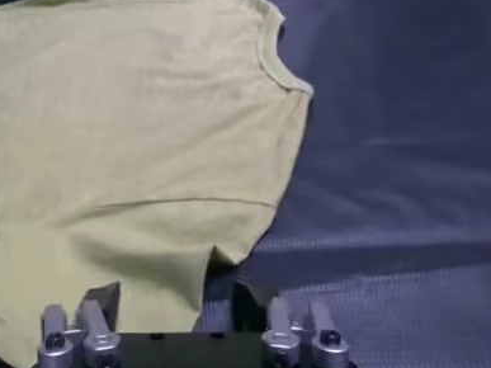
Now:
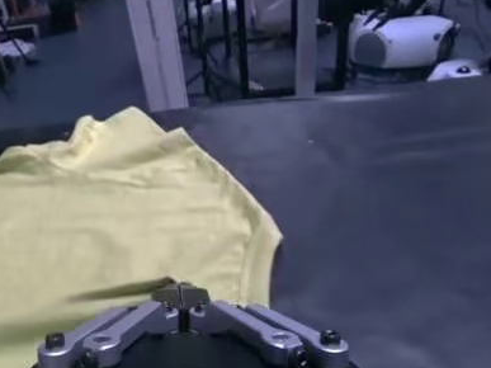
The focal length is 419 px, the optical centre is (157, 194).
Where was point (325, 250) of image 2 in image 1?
[318, 30]
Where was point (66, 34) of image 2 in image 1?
out of view
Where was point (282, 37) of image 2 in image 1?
out of view
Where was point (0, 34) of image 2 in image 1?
out of view
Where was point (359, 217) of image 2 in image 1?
[345, 9]
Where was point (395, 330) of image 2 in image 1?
[357, 66]
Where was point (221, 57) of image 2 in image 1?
out of view
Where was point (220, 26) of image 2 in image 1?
out of view
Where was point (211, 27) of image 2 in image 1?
out of view
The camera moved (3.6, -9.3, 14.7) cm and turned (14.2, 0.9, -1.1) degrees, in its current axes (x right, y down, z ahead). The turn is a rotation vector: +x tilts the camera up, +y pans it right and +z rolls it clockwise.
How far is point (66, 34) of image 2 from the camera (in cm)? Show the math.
Same point in image 1: out of view, so can't triangulate
Depth ~ 466.1 cm
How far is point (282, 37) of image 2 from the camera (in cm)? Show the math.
Same point in image 1: out of view, so can't triangulate
Depth ~ 332.6 cm
